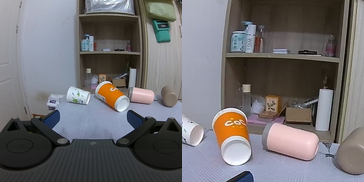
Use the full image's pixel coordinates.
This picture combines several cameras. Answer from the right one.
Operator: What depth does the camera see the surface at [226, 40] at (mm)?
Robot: 802mm.
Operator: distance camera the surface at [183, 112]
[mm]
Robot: 1307mm.
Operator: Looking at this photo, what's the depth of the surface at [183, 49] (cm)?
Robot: 124.4cm.
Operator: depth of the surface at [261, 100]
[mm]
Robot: 1031mm.
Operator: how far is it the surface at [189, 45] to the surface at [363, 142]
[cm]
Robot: 123.7cm.
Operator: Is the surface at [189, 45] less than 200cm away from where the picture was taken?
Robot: Yes.
